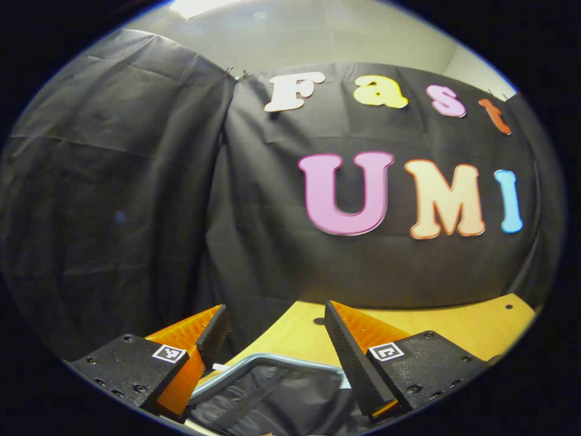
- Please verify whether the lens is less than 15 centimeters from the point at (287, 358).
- No
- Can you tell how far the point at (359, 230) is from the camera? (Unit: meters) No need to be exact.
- About 0.60 meters
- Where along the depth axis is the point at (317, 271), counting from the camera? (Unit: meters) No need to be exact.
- About 0.68 meters
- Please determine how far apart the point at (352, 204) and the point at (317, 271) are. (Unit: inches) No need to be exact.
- About 12 inches
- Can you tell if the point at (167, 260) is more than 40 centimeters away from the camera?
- Yes
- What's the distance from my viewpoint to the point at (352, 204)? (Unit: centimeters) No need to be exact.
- About 60 centimeters
